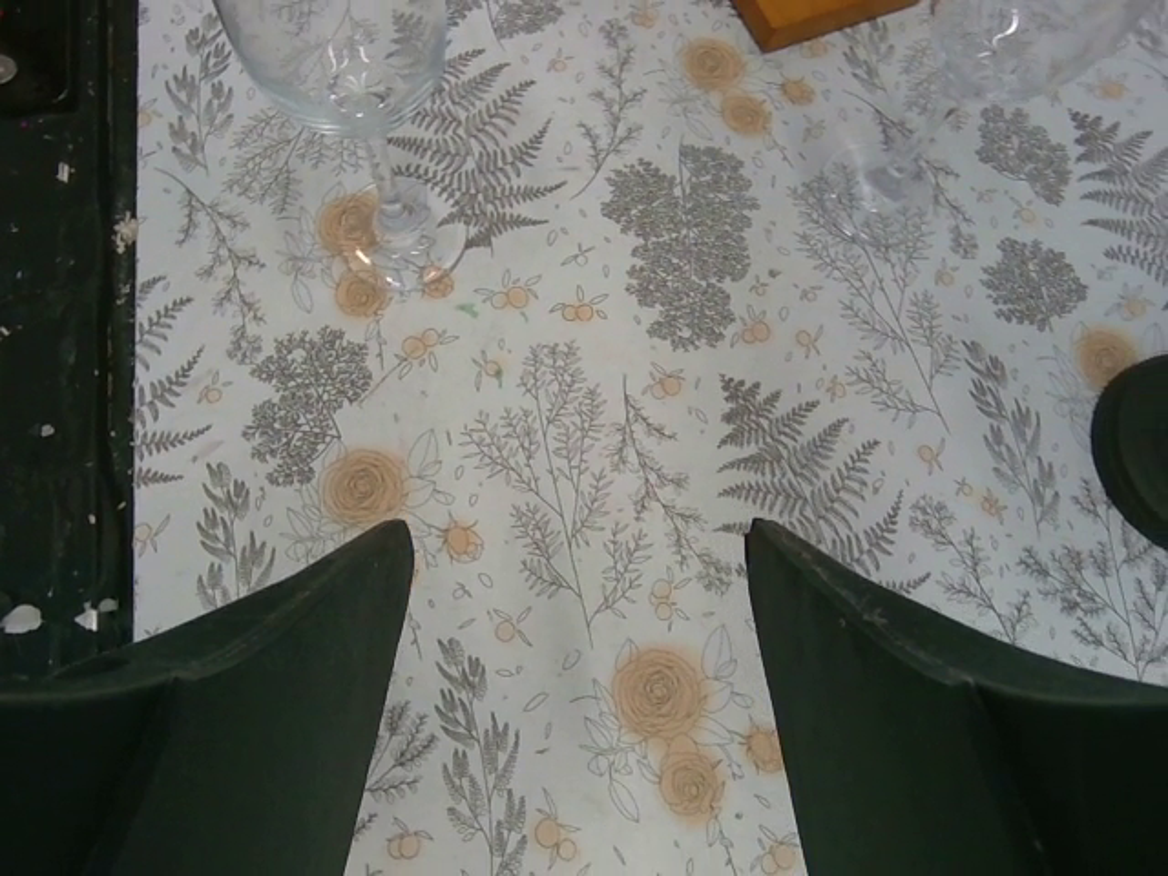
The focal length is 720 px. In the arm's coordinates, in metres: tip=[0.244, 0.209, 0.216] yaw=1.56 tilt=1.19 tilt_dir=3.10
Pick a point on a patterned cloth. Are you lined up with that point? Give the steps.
Patterned cloth: at (659, 356)
Where the gripper would land if it went straight down: (545, 616)
Offset right in the picture: about 0.058 m
Offset up in the picture: about 0.136 m
Picture right, in the arm's axes = (cos(yaw), sin(yaw)) = (cos(1.56), sin(1.56)) = (0.011, 1.000)
Picture up, in the arm's axes = (-sin(yaw), cos(yaw)) = (-1.000, 0.011)
Move = offset right * picture right + offset up * picture up = 0.058 * (0.011, 1.000) + 0.136 * (-1.000, 0.011) = (-0.135, 0.059) m
Target = tip + move = (0.244, 0.209) + (-0.135, 0.059) = (0.109, 0.268) m
Length of the move = sqrt((-0.135)^2 + 0.059^2) = 0.147 m
Lined up (within 0.02 m)? 0.147 >= 0.02, so no
